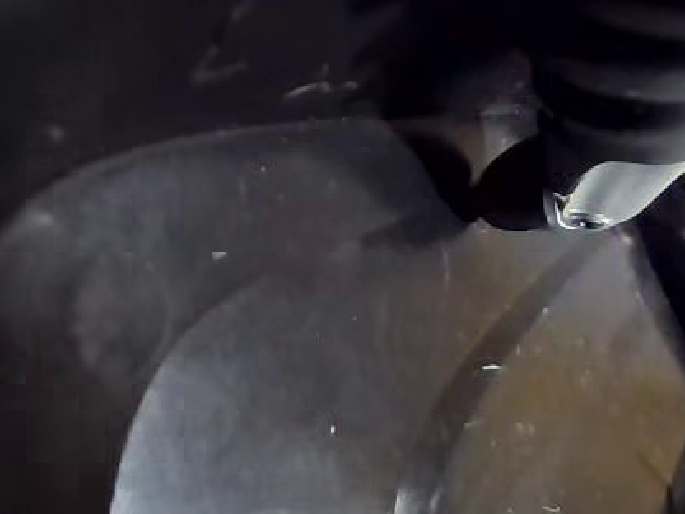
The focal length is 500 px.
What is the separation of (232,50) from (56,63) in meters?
0.027

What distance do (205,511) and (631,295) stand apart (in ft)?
0.394

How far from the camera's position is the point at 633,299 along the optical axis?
13.7 centimetres

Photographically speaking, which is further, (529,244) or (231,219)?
(529,244)

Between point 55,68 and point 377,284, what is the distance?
0.225ft

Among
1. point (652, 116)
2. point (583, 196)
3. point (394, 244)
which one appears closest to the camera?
point (652, 116)

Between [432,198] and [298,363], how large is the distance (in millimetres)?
47

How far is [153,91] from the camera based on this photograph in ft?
0.277

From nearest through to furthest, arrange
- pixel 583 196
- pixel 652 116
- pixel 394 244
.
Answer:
pixel 652 116
pixel 583 196
pixel 394 244

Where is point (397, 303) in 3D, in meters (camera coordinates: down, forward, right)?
(0.010, 0.108, 0.012)

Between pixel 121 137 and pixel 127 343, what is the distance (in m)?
0.035

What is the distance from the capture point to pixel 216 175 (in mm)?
94

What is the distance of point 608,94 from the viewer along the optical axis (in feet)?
0.204

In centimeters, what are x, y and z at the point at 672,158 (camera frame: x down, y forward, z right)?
(-1.4, 6.9, 4.7)

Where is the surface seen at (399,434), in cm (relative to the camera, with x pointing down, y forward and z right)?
(3.7, 10.5, 1.2)

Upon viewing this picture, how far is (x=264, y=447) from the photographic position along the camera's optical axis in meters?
0.092

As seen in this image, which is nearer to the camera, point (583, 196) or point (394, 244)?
point (583, 196)

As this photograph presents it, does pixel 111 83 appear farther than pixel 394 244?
No

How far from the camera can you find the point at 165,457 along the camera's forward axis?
0.277 feet

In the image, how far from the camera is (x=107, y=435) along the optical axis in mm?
82

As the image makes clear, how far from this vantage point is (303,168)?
3.96 inches

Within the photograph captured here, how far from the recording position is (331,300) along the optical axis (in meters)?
0.102
